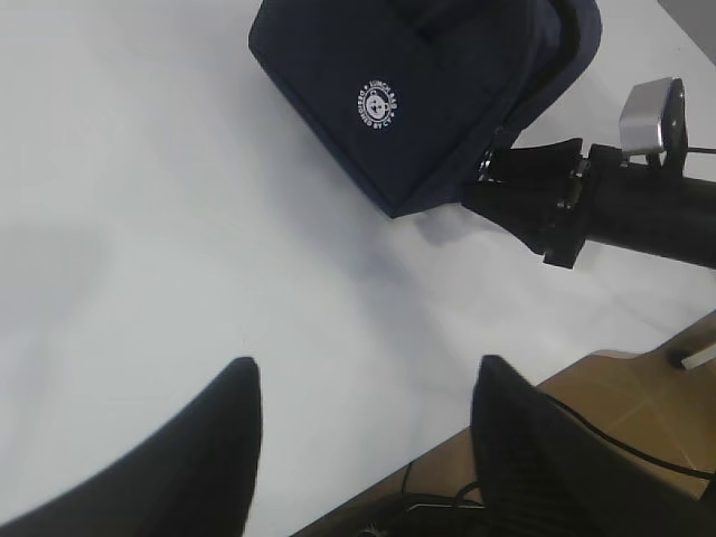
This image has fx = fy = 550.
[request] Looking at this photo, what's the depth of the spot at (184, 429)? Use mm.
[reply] Roughly 87 mm.
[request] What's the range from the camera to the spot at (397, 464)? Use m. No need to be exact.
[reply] Roughly 0.38 m.
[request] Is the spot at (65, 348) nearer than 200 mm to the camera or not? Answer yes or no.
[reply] No.
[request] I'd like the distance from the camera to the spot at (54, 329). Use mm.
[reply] Roughly 363 mm.
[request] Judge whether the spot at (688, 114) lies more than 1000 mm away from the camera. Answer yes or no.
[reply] No.
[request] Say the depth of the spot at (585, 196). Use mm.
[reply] Roughly 322 mm.
